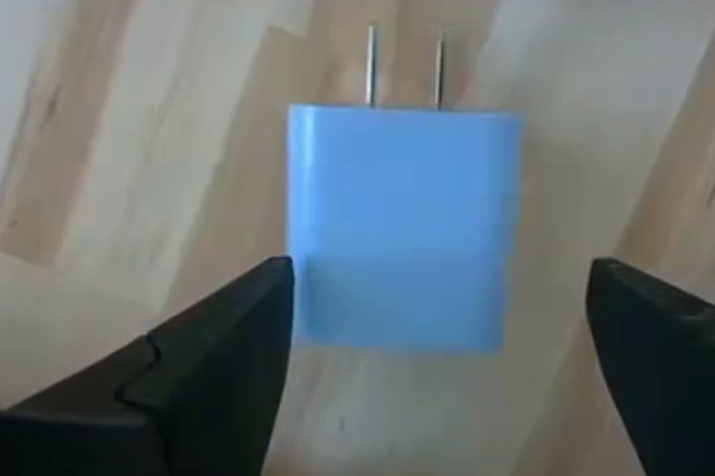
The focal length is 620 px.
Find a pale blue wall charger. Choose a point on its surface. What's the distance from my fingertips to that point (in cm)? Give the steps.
Where the fingertips would meet: pixel (444, 285), depth ≈ 11.0 cm
Pale blue wall charger: pixel (402, 172), depth ≈ 10.6 cm
Ahead = object depth - fingertip depth = 10.6 - 11.0 = -0.4 cm
Right of the fingertips ≈ -0.8 cm
Down from the fingertips ≈ -2.0 cm
Total distance = √(ahead² + right² + down²) = √((-0.4)² + (-0.8)² + (-2.0)²) = 2.2 cm
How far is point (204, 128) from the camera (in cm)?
13.6
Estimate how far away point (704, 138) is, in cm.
13.4
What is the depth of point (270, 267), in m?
0.100
